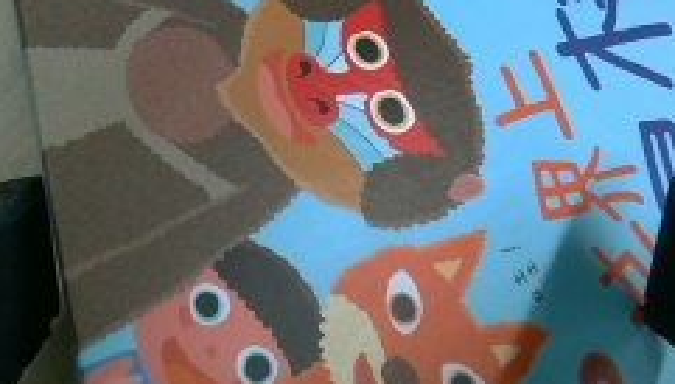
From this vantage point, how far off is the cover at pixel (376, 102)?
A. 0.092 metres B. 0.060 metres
A.
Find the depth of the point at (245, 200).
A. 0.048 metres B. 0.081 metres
B.
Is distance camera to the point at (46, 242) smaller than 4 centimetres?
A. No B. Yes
A.
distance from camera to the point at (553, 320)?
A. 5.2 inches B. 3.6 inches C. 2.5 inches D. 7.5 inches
B.
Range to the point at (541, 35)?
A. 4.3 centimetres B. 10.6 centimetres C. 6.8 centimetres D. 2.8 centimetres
B.
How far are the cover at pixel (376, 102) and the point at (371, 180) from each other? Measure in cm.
1.3 centimetres
